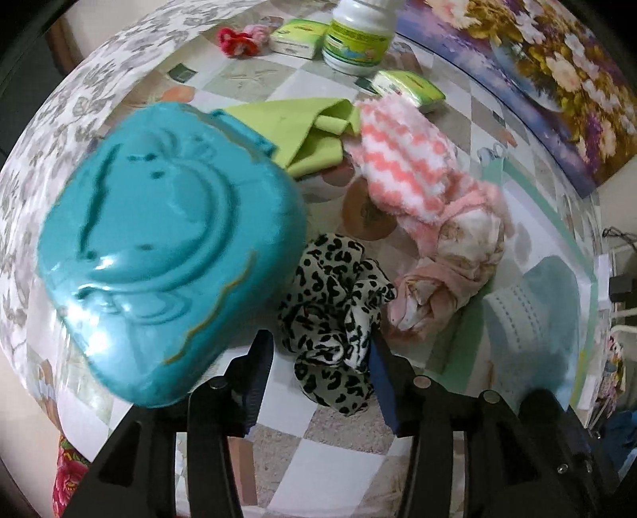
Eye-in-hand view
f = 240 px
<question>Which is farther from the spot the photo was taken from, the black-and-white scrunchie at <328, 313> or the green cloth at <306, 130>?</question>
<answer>the green cloth</answer>
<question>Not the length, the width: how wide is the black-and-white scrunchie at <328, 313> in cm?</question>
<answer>4.5 cm</answer>
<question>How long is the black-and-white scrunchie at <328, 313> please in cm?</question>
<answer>8.7 cm</answer>
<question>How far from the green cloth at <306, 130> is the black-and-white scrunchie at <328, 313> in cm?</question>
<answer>11.1 cm</answer>
